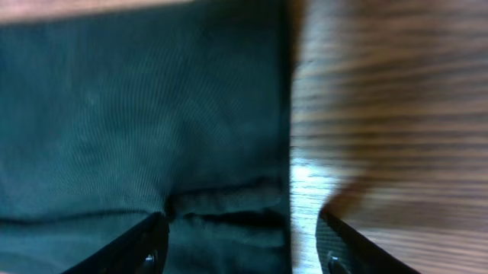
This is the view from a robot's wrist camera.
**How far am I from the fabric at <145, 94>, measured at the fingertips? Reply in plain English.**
Straight-line range from the fingertips to the fabric at <145, 94>: 0.061 metres.

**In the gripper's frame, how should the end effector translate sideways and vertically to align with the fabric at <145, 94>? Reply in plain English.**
The alignment correction needed for the fabric at <145, 94> in the gripper's own frame is 0.034 metres left and 0.048 metres up.

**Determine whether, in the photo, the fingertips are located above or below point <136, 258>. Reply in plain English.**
The fingertips appear above point <136, 258> in the photo.

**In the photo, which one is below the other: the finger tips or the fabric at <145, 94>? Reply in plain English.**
In the photo, the finger tips are below the fabric at <145, 94>.

